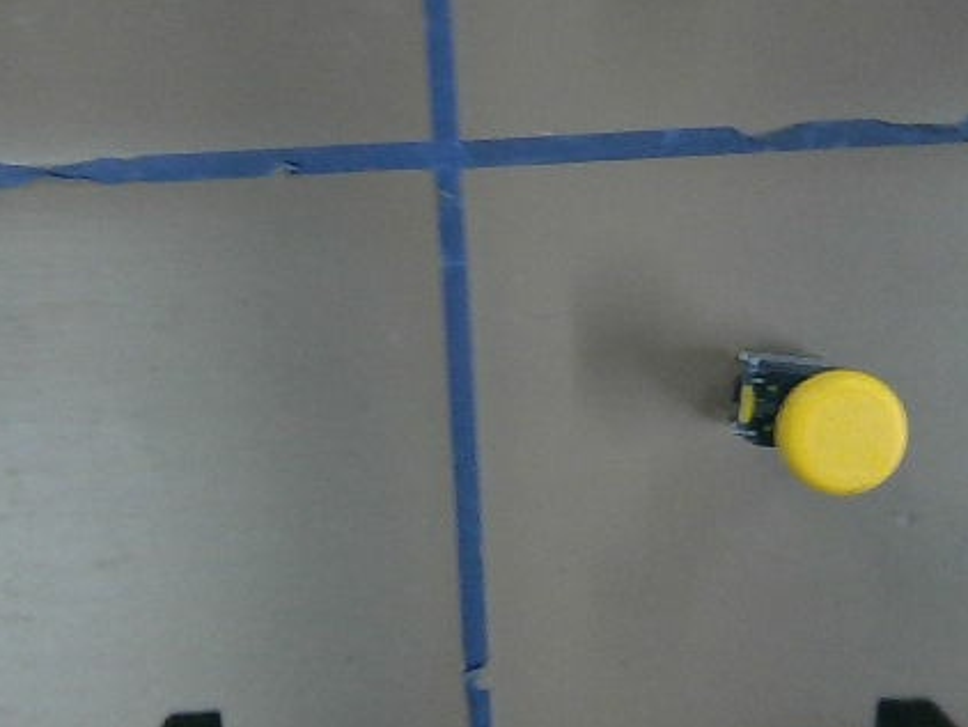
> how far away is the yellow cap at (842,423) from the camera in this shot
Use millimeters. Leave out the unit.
317
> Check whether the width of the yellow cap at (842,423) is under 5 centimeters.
Yes.
